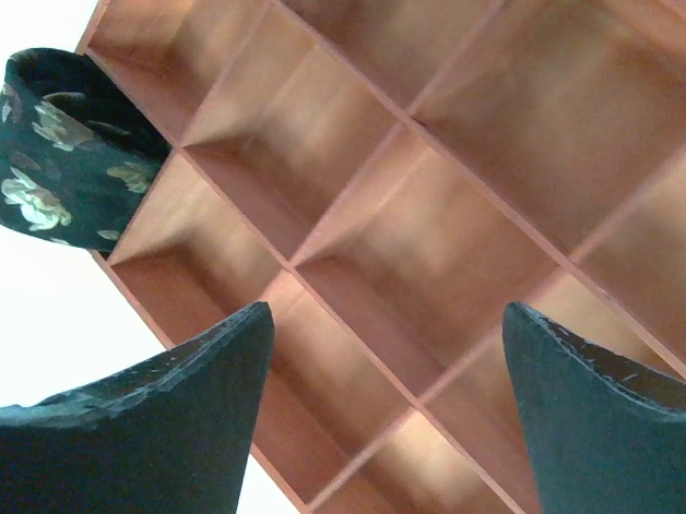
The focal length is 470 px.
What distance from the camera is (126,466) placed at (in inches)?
2.81

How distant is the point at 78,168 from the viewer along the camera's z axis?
0.764ft

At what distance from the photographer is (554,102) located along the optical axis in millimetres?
201

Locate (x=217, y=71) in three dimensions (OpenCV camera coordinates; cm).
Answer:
(-7.3, -10.9, 28.3)

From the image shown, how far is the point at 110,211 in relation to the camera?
10.12 inches

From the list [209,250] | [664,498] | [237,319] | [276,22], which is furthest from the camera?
[209,250]

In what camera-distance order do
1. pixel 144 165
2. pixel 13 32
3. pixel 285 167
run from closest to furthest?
pixel 144 165
pixel 285 167
pixel 13 32

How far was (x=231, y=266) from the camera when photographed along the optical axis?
0.960 feet

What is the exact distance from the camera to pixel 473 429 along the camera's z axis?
0.672 feet

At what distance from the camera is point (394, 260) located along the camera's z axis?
24.3 centimetres

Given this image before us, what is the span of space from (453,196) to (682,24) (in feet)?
0.363

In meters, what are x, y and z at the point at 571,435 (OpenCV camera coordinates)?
(0.045, 0.035, 0.088)

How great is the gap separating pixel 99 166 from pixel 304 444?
0.175 meters

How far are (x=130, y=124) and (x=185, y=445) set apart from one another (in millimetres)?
249

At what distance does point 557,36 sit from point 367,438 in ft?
0.731

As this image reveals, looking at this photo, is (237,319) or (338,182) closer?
(237,319)

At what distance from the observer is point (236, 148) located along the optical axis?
0.272m

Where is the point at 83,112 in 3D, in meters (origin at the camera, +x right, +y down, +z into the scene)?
(-0.141, -0.079, 0.269)

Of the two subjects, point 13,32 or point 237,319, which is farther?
point 13,32

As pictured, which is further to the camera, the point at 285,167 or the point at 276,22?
the point at 285,167

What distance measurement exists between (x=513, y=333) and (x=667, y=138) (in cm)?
12.2

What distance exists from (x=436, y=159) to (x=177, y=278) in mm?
172

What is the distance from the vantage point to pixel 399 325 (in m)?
0.237
